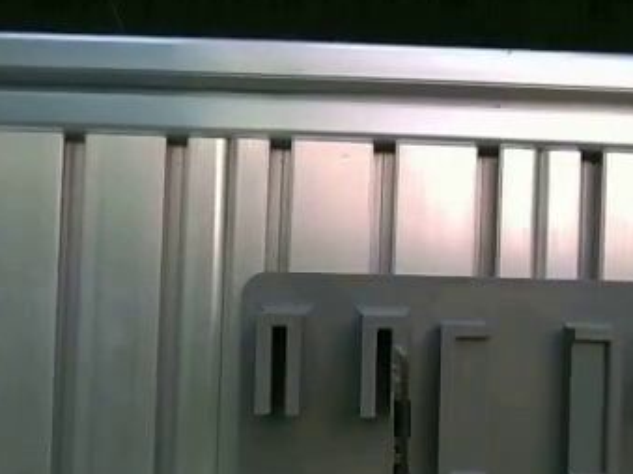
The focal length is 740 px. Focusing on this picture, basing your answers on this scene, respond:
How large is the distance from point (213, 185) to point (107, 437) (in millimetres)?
103

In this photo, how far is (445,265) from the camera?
0.913 ft

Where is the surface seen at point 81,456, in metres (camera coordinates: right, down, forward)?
(-0.089, 0.083, 0.277)

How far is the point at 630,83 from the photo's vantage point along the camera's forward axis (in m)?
0.28

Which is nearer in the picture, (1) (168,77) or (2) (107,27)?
(1) (168,77)

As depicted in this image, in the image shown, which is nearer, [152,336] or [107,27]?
[152,336]

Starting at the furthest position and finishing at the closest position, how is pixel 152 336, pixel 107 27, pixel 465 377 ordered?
pixel 107 27 > pixel 152 336 > pixel 465 377

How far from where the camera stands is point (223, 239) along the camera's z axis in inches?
11.19

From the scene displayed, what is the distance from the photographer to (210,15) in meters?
1.11

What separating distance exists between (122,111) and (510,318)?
0.17 m

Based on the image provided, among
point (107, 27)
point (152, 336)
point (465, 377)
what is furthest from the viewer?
point (107, 27)

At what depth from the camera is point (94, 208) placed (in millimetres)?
286

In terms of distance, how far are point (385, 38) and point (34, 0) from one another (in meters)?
0.52

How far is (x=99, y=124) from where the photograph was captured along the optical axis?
288mm

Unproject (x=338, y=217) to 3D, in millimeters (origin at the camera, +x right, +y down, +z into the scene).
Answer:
(9, -7, 282)

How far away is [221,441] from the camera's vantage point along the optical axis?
27.6 centimetres

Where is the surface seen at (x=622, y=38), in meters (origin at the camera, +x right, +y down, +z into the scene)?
(0.447, -0.289, 1.083)

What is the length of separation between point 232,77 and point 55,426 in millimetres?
149

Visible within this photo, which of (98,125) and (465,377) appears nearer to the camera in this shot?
(465,377)

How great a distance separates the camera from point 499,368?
26.8 centimetres

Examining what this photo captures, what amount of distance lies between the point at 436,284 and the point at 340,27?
88.8 cm

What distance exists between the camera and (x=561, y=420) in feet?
0.87

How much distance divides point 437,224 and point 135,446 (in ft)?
0.47
